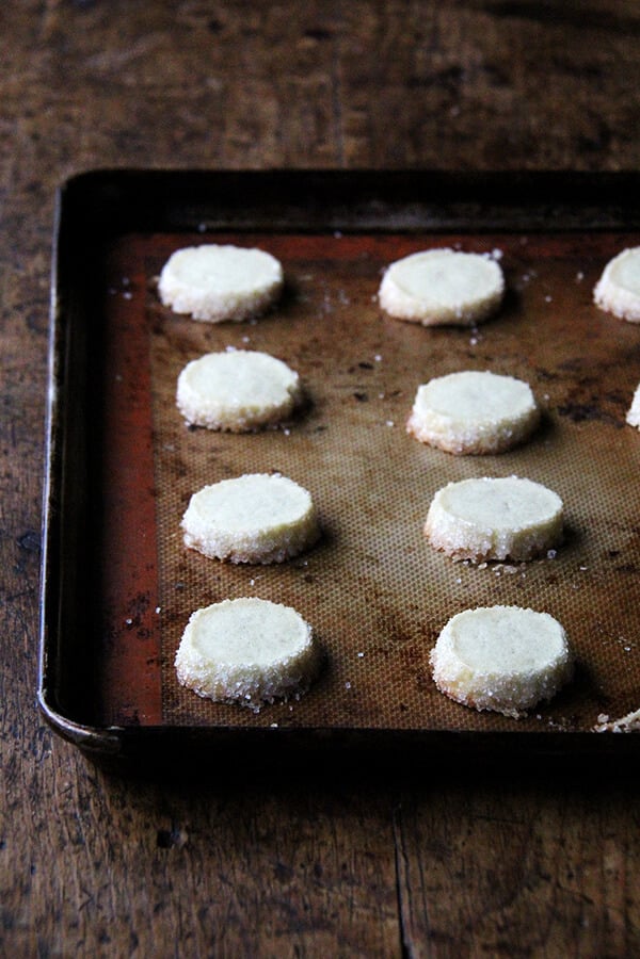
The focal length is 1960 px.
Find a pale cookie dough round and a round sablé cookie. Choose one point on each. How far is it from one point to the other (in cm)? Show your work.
Pale cookie dough round: at (246, 652), depth ≈ 59.5 cm
Round sablé cookie: at (501, 659), depth ≈ 59.4 cm
Offset across the image ≈ 7.7 cm
Depth offset = 59.5 − 59.4 = 0.1 cm
Straight-line distance = √(offset across the image² + depth offset²) = √(7.7² + 0.1²) = 7.7 cm
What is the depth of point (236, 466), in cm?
68.8
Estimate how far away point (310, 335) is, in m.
0.755
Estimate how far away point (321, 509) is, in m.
0.668
